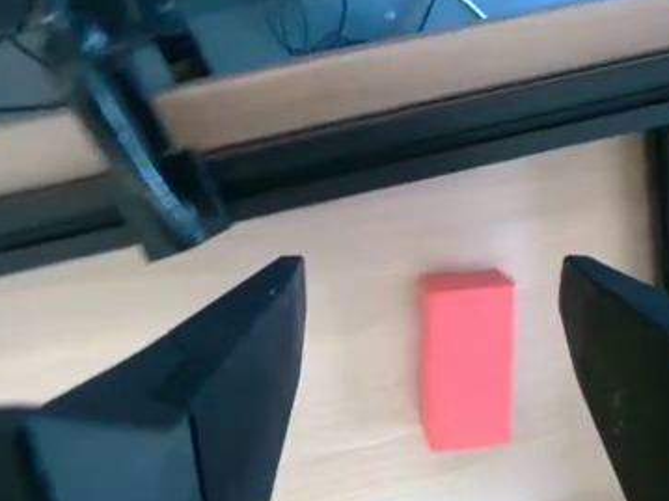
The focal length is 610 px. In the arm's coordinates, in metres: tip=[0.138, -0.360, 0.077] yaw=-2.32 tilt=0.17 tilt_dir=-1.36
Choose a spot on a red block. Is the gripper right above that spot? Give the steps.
Red block: at (463, 358)
Spot straight below the gripper: (371, 198)
Gap right in the picture: about 0.029 m
Gap up in the picture: about -0.050 m
Picture right, in the arm's axes = (cos(yaw), sin(yaw)) = (cos(-2.32), sin(-2.32)) = (-0.681, -0.732)
Picture up, in the arm's axes = (-sin(yaw), cos(yaw)) = (0.732, -0.681)
Move = gap right * picture right + gap up * picture up = 0.029 * (-0.681, -0.732) + (-0.050) * (0.732, -0.681) = (-0.056, 0.013) m
Goal = tip + move = (0.138, -0.360) + (-0.056, 0.013) = (0.082, -0.347) m
Distance to move = sqrt((-0.056)^2 + 0.013^2) = 0.057 m
Lined up (within 0.02 m)? 0.057 >= 0.02, so no
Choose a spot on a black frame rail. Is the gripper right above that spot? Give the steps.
Black frame rail: at (388, 142)
Spot straight below the gripper: (371, 198)
Gap right in the picture: about 0.004 m
Gap up in the picture: about 0.020 m
Picture right, in the arm's axes = (cos(yaw), sin(yaw)) = (cos(-2.32), sin(-2.32)) = (-0.681, -0.732)
Picture up, in the arm's axes = (-sin(yaw), cos(yaw)) = (0.732, -0.681)
Move = gap right * picture right + gap up * picture up = 0.004 * (-0.681, -0.732) + 0.020 * (0.732, -0.681) = (0.012, -0.017) m
Goal = tip + move = (0.138, -0.360) + (0.012, -0.017) = (0.150, -0.377) m
Distance to move = sqrt(0.012^2 + (-0.017)^2) = 0.021 m
Lined up (within 0.02 m)? 0.021 >= 0.02, so no
